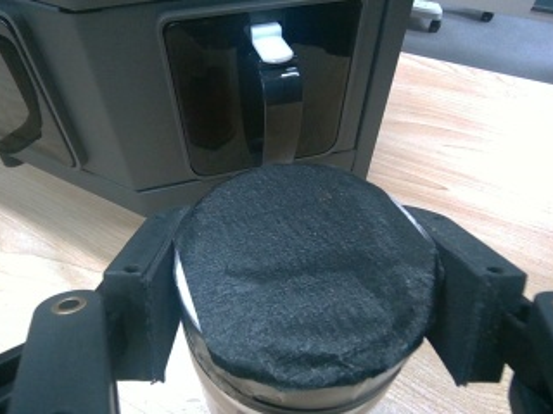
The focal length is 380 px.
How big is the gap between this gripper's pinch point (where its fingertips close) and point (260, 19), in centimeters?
8.2

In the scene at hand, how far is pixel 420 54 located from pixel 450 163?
1.829 meters

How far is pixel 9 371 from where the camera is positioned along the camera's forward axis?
2.42 inches

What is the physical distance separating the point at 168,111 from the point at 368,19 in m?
0.088

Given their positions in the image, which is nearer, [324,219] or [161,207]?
[324,219]

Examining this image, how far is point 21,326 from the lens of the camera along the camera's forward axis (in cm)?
18.6

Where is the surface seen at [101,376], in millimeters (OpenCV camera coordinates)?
(-23, 23, 49)

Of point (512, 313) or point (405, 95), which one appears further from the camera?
point (405, 95)

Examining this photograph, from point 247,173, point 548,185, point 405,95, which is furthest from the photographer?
point 405,95

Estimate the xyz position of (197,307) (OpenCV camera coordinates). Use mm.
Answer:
(-15, 19, 70)

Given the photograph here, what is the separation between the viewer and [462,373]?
76mm

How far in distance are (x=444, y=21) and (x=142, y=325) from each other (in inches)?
98.40

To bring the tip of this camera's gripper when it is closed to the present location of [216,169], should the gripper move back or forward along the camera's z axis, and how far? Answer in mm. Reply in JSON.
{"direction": "forward", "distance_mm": 72}

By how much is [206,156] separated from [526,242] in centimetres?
19.6

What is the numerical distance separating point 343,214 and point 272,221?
0.016 metres

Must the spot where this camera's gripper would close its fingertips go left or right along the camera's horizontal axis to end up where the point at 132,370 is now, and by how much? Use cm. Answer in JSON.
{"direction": "left", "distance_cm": 3.2}

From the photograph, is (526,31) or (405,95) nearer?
(405,95)

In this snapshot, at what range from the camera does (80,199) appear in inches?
9.78

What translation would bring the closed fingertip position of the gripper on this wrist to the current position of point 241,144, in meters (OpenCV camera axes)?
(-0.021, -0.036, 0.065)

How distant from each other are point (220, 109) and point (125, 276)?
0.108 meters

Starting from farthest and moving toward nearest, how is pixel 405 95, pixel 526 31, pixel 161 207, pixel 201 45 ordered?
pixel 526 31 → pixel 405 95 → pixel 161 207 → pixel 201 45

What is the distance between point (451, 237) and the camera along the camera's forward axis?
3.35 inches

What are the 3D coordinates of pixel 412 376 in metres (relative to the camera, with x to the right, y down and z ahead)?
(0.062, 0.078, 0.175)

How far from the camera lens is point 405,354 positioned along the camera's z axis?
6.6 centimetres

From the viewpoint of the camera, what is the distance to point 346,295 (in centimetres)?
7.2

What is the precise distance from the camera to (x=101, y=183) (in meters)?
0.198

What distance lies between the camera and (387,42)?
0.520 feet
